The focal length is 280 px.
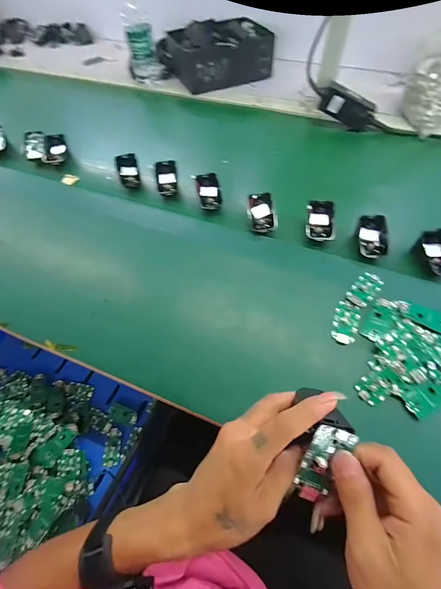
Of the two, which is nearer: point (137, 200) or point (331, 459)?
point (331, 459)

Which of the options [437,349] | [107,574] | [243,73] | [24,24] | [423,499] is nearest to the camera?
[423,499]

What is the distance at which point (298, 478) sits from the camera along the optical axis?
0.219 meters

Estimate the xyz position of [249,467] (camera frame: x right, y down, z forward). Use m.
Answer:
(0.021, 0.125, 0.201)

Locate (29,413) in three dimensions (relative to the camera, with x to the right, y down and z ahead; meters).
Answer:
(-0.394, 0.243, 0.569)

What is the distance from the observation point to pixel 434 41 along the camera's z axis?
641 mm

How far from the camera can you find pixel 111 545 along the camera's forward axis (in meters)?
0.237

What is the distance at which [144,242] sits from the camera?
1.760ft

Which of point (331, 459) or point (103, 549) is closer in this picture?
point (331, 459)

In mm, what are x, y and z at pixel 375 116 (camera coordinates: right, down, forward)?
(332, -384, 595)

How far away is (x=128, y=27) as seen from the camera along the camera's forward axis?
2.176 feet

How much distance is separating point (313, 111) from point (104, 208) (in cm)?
53.0

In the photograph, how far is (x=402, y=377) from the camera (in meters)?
0.343

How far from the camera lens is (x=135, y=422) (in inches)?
21.45

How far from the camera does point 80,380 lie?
60.1 centimetres

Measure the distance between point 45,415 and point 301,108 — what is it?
896 mm

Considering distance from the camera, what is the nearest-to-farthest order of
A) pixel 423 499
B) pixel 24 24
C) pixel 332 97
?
1. pixel 423 499
2. pixel 332 97
3. pixel 24 24

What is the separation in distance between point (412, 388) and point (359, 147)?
0.579 m

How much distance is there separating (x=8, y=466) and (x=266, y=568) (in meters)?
0.483

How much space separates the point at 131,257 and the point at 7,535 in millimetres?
514

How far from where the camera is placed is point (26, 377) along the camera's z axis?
0.612 metres

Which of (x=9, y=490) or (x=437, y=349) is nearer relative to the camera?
(x=437, y=349)

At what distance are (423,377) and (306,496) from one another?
22.6 cm
